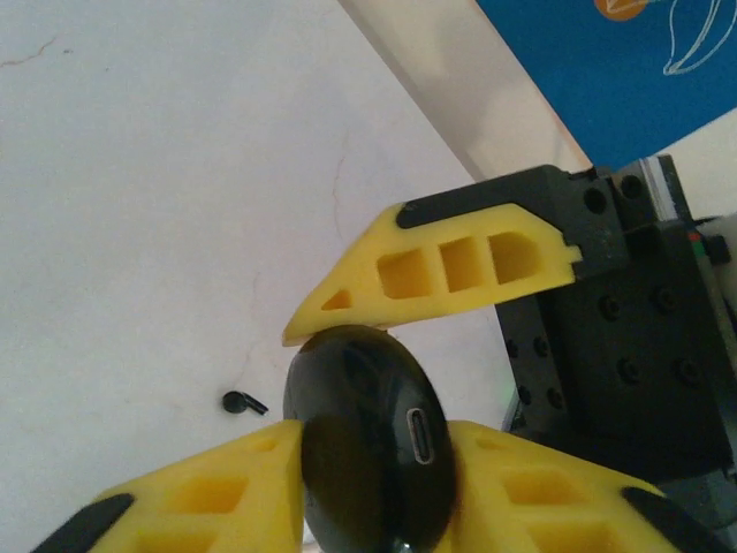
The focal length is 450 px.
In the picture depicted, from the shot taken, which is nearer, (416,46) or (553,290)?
(553,290)

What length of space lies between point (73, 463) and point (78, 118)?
0.223m

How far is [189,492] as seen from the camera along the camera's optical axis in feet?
0.230

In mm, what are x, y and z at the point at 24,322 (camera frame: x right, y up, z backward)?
(-183, -25, -238)

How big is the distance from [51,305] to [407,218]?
24.1 cm

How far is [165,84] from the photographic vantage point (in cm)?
36.6

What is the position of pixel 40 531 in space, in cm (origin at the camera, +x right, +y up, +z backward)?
(-15.3, -11.9, -20.9)

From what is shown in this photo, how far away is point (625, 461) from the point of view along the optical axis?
0.105 metres

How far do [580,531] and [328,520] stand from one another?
1.78 inches

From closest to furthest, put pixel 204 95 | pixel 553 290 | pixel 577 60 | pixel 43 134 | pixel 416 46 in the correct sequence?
pixel 553 290 < pixel 43 134 < pixel 204 95 < pixel 577 60 < pixel 416 46

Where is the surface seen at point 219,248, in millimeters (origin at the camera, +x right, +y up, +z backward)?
(-111, 20, -334)

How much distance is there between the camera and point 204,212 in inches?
13.34

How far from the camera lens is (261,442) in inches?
3.29

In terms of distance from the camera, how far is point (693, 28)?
51.3 centimetres

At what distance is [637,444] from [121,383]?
0.253 m

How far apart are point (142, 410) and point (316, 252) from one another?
7.44 inches

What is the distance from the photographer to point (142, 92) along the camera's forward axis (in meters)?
0.348

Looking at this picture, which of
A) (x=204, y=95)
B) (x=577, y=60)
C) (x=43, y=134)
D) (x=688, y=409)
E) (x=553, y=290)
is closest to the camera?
(x=688, y=409)

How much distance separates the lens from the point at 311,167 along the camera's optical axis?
439mm

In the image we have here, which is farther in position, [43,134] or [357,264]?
[43,134]

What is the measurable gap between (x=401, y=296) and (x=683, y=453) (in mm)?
73

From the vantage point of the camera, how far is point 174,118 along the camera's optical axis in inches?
14.10

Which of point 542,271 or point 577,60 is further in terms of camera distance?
point 577,60
